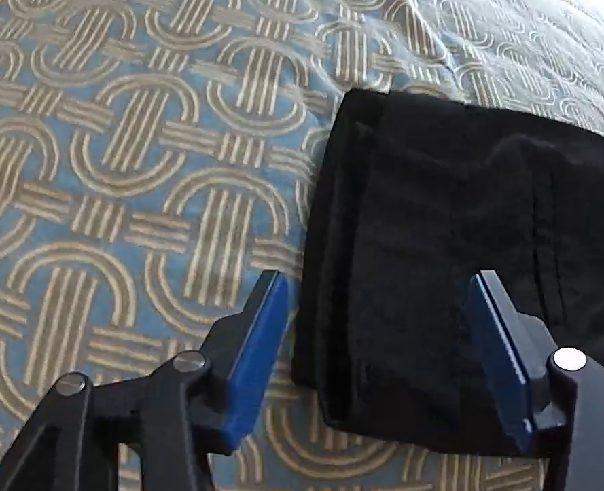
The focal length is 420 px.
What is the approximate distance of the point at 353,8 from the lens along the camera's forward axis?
301mm

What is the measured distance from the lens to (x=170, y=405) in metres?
0.074

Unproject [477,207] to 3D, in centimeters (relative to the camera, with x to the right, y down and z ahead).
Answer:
(10.3, -2.1, 23.0)

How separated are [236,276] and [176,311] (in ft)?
0.107

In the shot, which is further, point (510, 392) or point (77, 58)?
point (77, 58)

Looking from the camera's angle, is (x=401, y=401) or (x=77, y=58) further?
(x=77, y=58)

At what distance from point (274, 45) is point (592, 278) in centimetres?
26.6

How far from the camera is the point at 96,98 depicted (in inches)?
8.08

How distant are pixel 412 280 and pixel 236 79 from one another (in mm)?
156

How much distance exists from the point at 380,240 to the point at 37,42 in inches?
9.58

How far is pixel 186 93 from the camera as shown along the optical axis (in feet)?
0.735

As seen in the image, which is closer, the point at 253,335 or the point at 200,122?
the point at 253,335

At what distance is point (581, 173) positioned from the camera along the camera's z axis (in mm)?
255

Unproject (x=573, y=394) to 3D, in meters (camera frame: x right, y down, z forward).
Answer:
(0.050, 0.031, 0.064)

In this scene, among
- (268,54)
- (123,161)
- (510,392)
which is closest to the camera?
(510,392)

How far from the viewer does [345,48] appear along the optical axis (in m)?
0.279

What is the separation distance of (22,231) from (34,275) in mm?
23

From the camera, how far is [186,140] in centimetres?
21.2

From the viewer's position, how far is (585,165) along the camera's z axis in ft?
0.850

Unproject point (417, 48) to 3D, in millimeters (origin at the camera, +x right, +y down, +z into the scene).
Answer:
(91, -159, 303)

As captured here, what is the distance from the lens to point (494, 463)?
0.182m

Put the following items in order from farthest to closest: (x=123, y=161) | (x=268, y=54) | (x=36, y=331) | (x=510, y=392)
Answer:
(x=268, y=54), (x=123, y=161), (x=36, y=331), (x=510, y=392)

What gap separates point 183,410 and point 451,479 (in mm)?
160
